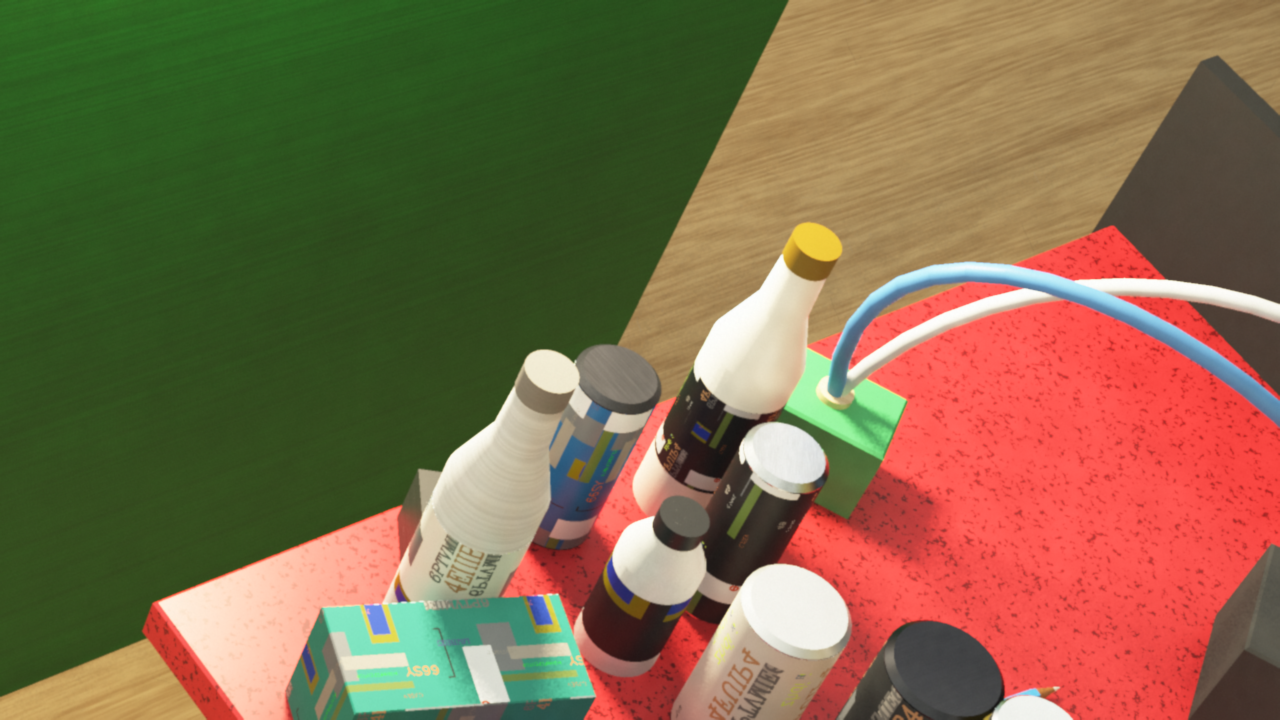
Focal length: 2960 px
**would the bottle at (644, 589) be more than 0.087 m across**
no

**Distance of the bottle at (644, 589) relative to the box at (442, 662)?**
They're about 0.14 m apart.

